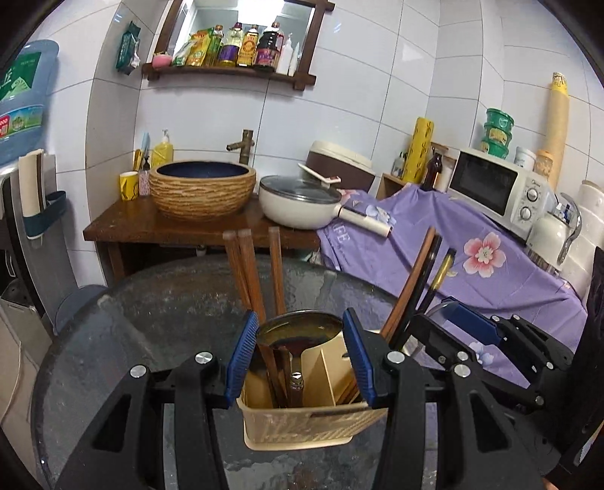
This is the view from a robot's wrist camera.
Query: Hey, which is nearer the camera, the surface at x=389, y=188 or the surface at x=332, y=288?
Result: the surface at x=332, y=288
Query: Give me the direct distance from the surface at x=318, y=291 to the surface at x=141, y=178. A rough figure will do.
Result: 825 mm
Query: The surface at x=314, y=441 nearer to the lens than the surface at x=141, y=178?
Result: yes
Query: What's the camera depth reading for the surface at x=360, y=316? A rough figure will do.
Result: 449 mm
